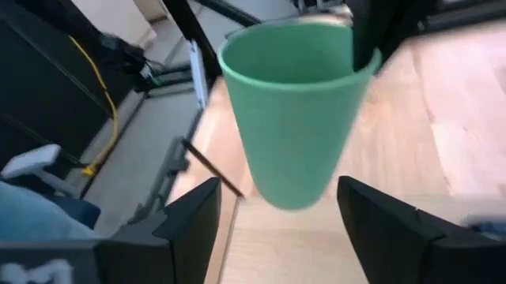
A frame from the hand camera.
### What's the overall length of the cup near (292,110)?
10.6 cm

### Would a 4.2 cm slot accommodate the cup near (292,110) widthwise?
nope

